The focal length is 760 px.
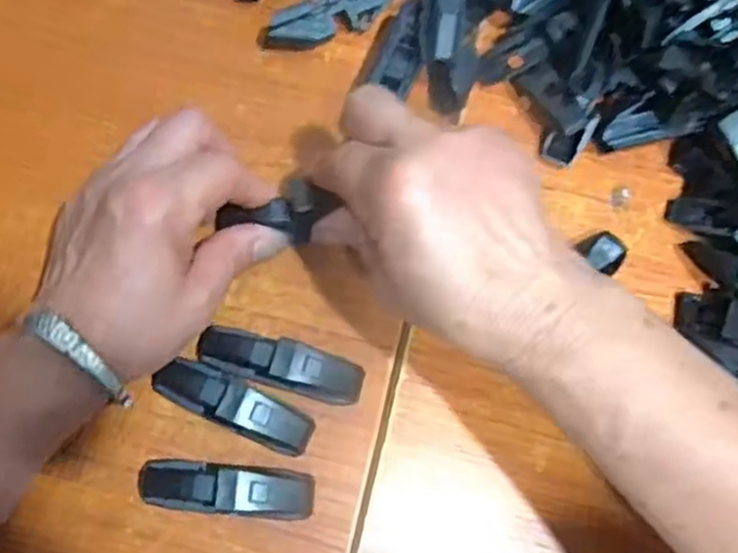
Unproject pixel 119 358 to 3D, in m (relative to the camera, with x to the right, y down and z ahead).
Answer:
(-0.101, 0.033, 0.301)

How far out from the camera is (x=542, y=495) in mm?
358

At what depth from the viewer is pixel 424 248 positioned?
0.953ft

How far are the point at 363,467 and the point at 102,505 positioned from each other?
0.389 ft

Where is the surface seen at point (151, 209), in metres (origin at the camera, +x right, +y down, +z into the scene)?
(-0.087, -0.027, 0.301)

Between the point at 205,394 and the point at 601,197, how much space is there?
22.2cm

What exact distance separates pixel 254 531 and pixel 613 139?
25.4 centimetres

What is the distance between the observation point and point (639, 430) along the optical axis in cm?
27.4

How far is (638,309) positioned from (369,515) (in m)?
0.146

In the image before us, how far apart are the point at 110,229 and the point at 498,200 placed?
0.496 ft

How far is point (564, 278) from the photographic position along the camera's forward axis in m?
0.293

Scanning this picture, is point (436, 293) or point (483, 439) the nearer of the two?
point (436, 293)

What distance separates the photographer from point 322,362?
0.340 m

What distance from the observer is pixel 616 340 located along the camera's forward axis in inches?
11.26

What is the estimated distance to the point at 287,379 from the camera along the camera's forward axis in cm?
33.6

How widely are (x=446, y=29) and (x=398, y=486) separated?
217 millimetres

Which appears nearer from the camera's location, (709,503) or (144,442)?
(709,503)

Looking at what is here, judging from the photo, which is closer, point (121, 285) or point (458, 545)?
point (121, 285)

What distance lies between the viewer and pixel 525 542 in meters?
0.348

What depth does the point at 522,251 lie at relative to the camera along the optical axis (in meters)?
0.292

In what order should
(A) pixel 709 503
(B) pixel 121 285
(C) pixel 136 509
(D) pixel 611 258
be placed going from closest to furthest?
(A) pixel 709 503 < (B) pixel 121 285 < (C) pixel 136 509 < (D) pixel 611 258

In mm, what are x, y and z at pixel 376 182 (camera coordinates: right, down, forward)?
(3, -36, 295)

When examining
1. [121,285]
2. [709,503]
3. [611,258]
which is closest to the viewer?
[709,503]
